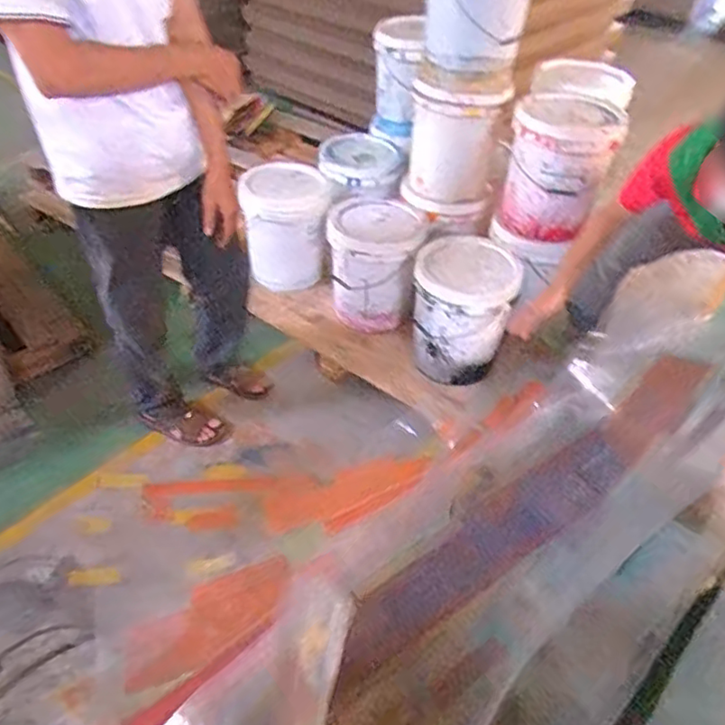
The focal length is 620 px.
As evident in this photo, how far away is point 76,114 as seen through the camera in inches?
43.71

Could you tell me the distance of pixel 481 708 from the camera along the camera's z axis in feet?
3.70

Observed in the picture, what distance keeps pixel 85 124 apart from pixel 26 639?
1.10 meters

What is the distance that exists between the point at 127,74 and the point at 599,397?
1.44 metres

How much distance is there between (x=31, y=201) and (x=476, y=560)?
2.09 meters

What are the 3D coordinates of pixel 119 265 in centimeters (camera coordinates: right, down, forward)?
(-60.3, -24.1, 154.5)

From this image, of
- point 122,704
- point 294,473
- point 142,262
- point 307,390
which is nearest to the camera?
point 122,704

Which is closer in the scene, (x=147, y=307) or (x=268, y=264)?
(x=147, y=307)

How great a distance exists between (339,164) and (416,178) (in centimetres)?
29.9

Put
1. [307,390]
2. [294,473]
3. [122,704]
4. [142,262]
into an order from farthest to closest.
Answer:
[307,390], [294,473], [142,262], [122,704]

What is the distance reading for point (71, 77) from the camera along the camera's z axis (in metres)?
1.05

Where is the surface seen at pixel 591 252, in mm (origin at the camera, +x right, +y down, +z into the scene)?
(584, -279, 1584)

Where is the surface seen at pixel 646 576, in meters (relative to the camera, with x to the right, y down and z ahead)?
(0.617, 0.466, 1.355)

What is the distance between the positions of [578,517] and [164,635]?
3.120ft

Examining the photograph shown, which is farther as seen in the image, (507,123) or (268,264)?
(268,264)

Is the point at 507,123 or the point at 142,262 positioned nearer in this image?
the point at 142,262

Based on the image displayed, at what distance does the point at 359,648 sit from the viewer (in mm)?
1215

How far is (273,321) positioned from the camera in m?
2.09

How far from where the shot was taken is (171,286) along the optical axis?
168.8 centimetres

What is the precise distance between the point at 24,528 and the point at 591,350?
1645mm

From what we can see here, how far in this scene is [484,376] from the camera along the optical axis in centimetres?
190.6

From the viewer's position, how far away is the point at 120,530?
1.65 m

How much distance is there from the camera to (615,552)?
1.21m
